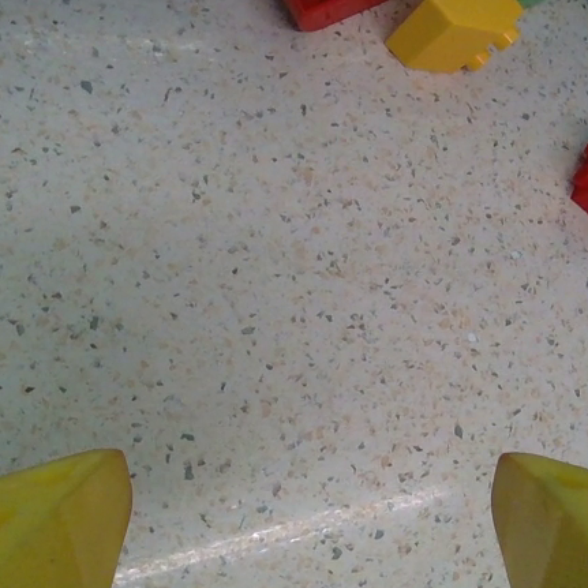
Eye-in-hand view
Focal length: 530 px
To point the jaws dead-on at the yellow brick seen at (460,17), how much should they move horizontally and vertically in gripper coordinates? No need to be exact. 0.05 metres right and 0.07 metres up.
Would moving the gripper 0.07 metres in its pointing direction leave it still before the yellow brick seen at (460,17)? yep
